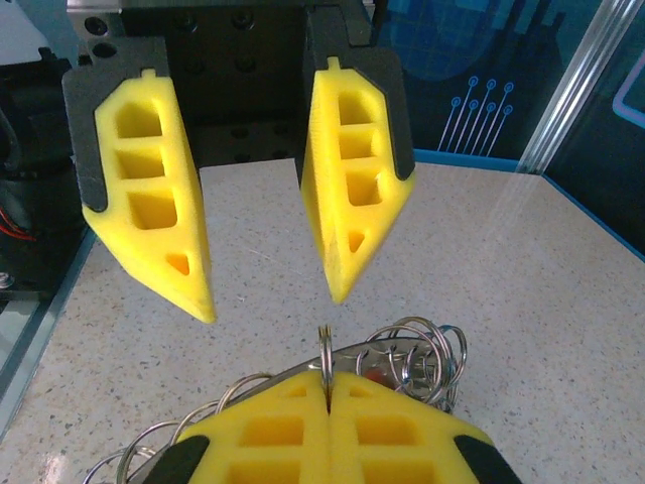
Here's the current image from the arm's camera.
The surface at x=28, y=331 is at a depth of 29 centimeters.
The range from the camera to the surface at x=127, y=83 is 10 centimeters.
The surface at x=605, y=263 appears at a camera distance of 53 centimeters.
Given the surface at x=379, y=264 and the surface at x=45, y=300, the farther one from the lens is the surface at x=379, y=264.
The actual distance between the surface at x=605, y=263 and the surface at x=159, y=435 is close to 57 centimeters.
